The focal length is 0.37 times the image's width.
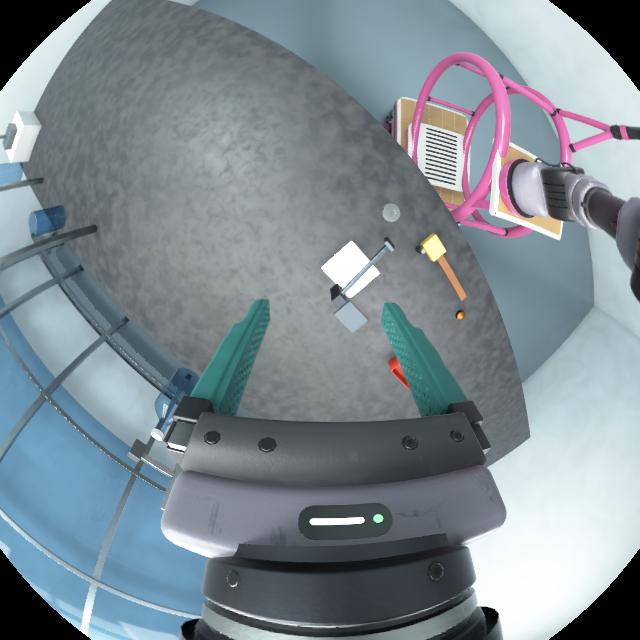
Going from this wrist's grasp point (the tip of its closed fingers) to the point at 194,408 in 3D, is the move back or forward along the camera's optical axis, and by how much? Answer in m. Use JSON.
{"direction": "back", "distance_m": 0.099}

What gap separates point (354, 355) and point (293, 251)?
1.357 ft

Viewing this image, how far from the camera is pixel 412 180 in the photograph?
1.831 ft

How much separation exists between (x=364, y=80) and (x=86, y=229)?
1.751m

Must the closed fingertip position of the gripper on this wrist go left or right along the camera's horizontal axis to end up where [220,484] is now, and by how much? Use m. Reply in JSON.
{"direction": "left", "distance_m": 0.027}

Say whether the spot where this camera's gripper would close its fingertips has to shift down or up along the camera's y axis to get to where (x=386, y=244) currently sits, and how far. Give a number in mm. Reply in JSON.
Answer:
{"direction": "up", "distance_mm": 189}

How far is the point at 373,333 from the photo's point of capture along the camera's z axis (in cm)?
78.5

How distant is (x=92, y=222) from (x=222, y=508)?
110.0 centimetres

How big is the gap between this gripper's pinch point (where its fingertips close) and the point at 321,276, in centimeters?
54.1

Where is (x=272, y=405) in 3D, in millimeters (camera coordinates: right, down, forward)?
(-201, 362, 947)

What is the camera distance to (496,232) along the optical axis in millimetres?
772

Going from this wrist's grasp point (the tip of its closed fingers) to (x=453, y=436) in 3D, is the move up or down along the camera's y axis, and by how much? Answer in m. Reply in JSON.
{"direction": "down", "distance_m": 0.039}

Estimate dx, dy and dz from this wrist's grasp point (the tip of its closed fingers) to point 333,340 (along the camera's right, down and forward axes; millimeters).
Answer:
(41, 76, 629)

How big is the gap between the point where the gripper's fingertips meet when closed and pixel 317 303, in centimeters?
56.9

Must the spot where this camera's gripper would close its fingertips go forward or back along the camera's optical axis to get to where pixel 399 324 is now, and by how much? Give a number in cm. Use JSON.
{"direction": "back", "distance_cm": 3.3}

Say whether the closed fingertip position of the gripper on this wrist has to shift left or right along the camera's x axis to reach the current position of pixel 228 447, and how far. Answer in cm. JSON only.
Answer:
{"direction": "left", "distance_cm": 2.8}

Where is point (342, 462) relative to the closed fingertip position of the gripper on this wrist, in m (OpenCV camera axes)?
(0.001, 0.040, -0.119)

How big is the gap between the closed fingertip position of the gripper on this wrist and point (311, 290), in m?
0.554

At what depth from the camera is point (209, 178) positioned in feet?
1.802

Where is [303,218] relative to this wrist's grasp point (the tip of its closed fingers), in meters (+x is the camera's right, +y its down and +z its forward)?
(-0.050, -0.275, 0.448)
